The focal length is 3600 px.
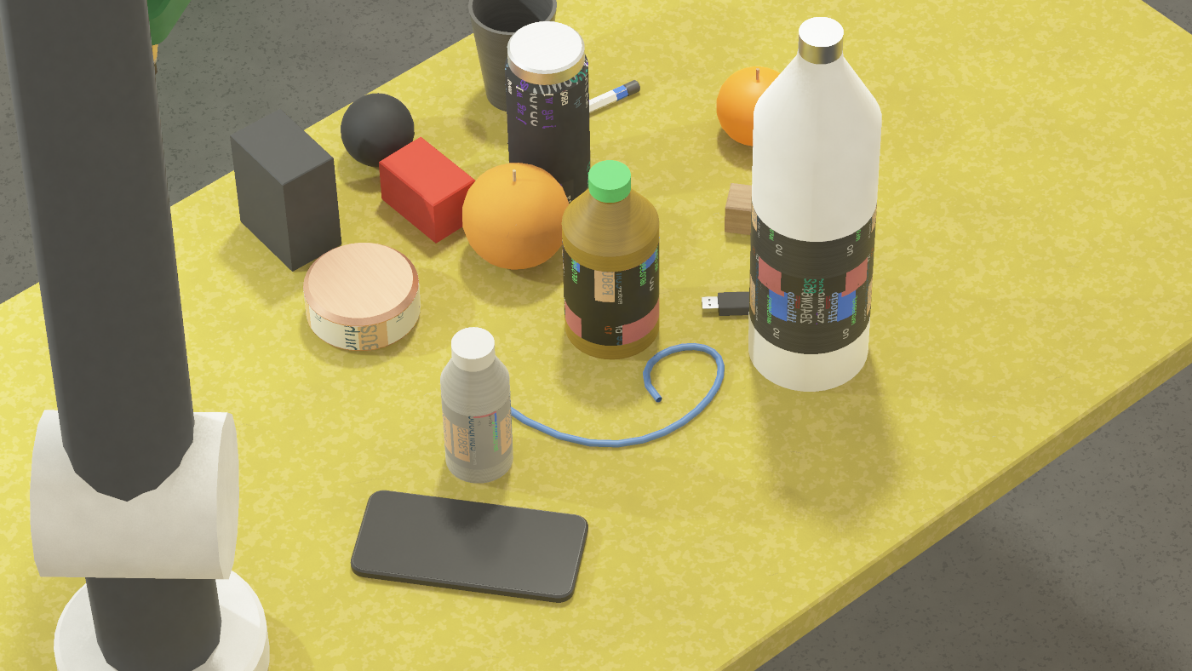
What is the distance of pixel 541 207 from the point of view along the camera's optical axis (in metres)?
2.652

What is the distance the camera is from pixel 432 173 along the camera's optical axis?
106.78 inches

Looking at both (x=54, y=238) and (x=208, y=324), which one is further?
(x=208, y=324)

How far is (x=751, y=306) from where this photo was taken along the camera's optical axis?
8.513 ft

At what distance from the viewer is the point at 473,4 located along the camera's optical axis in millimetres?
2773

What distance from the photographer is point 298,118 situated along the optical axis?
3890mm

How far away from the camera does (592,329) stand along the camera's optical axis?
8.586 ft

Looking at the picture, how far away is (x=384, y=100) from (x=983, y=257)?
47.0cm

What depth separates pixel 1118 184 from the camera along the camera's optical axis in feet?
9.029

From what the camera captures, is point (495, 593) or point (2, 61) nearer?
point (495, 593)

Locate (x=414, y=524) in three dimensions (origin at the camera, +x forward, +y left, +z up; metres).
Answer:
(2.521, 0.127, -0.132)

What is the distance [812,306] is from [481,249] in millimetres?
271

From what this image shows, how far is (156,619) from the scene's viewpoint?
2.350 meters

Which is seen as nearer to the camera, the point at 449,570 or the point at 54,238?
the point at 54,238

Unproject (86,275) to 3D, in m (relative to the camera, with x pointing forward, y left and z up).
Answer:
(2.148, 0.304, 0.036)

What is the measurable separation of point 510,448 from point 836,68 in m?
0.366

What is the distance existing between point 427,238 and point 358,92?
121.6 cm
